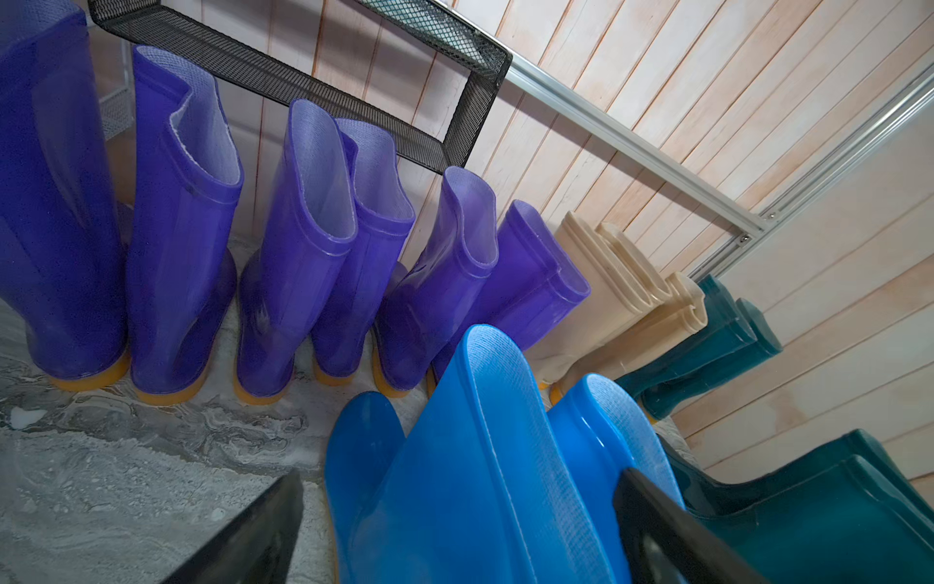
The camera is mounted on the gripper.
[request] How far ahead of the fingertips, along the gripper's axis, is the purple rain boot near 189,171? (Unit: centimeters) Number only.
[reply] 13.7
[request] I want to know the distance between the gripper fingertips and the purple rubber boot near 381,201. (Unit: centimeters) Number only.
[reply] 22.0
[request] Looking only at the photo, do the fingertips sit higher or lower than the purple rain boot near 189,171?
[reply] lower
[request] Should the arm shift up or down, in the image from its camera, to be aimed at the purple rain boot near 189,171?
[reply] up
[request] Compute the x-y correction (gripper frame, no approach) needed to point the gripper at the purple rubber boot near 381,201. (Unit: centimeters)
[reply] left 6.3 / up 3.4
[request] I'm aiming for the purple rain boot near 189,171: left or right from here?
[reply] left
